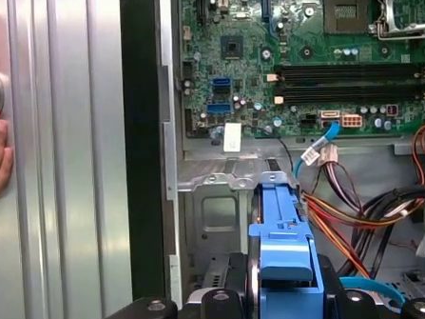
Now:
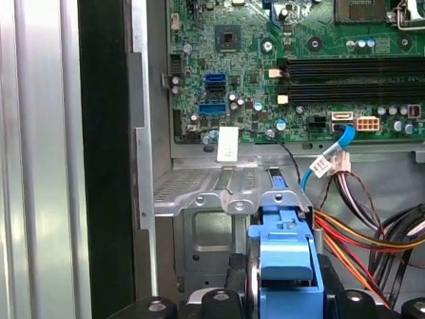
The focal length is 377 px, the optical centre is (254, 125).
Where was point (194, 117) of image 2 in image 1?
[203, 115]
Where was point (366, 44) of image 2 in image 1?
[351, 52]
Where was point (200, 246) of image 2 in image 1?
[207, 226]
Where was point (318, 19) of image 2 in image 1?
[310, 31]
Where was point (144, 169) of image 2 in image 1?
[169, 154]
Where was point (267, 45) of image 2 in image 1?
[266, 53]
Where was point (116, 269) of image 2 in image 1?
[149, 229]
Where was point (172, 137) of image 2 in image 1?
[184, 132]
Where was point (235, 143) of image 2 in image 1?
[238, 137]
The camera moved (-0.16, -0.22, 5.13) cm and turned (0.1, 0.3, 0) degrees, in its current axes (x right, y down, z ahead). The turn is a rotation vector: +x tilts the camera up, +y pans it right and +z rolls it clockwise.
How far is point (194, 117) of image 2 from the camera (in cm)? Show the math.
Match in image 1: (203, 115)
Lens distortion: small
Corrected for the turn = (203, 115) rotated by (-0.1, -0.3, 0) degrees = (201, 116)
Shift in x = 201 - 194 = 7 px, too small to triangulate
Depth by eye: about 30.1 cm
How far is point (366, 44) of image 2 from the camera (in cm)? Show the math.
Match in image 1: (351, 52)
Lens distortion: small
Corrected for the turn = (351, 52) rotated by (-0.1, -0.3, 0) degrees = (349, 53)
Shift in x = 349 - 366 = -17 px
Pixels from centre = 349 - 254 = 95 px
Depth = (focal length * move right - pixels from centre * move ahead) / shift = (377 * (-0.16) - 95 * 5.13) / (-17) = (-60.32 - 487.35) / (-17) = -547.67 / (-17) = 32.2 cm
